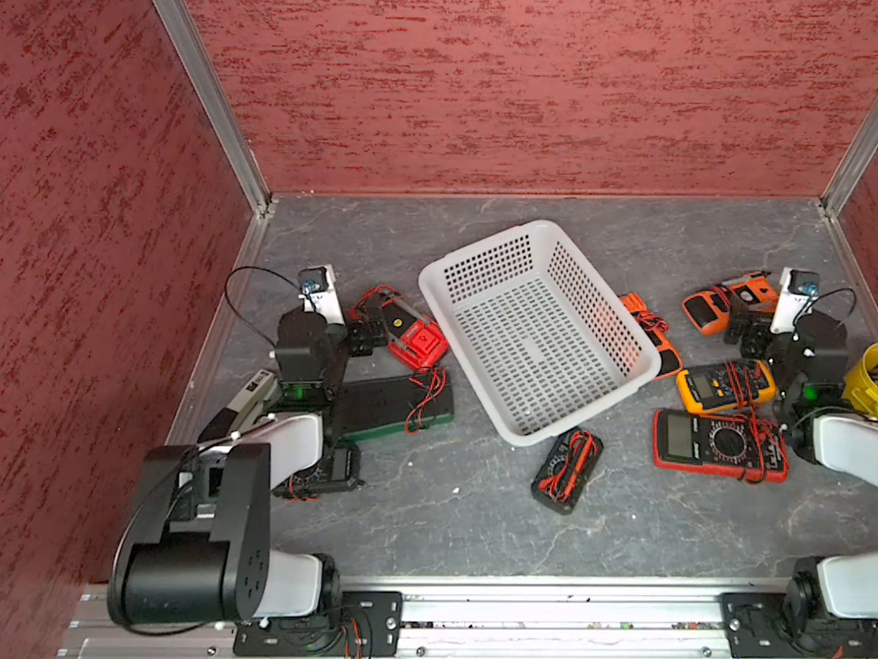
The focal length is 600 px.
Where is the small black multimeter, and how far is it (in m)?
(344, 467), 0.844 m
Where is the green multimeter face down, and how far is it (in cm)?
(371, 406), 91.5 cm
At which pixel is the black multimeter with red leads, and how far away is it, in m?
(558, 484), 0.822 m
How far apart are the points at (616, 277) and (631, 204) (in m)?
0.19
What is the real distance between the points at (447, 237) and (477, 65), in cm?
33.1
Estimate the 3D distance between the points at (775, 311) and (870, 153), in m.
0.53
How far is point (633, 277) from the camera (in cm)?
111.5
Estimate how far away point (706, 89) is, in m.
1.07
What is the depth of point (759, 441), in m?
0.87
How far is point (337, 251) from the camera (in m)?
1.15
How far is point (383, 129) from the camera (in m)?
1.13
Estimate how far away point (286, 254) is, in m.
1.15
